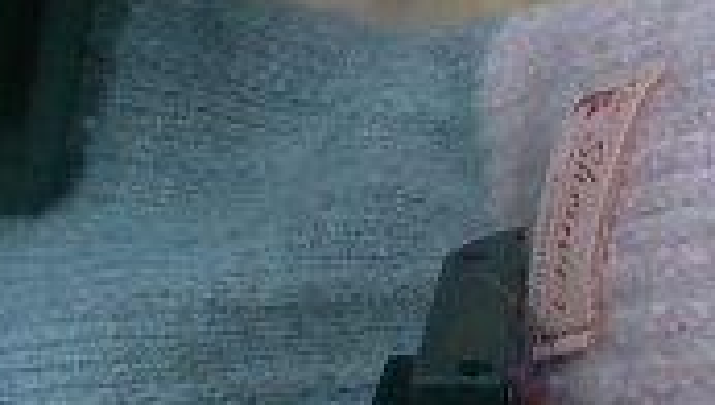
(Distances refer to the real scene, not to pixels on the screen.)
the spot at pixel <303, 138>–the spot at pixel <68, 365> distance: 5.7 cm
the spot at pixel <332, 64> depth estimate: 18.5 cm
camera depth of the spot at pixel <171, 146>: 17.9 cm
the spot at pixel <303, 138> depth estimate: 17.6 cm
the spot at pixel <332, 64> to the spot at pixel <266, 233> dist: 4.2 cm
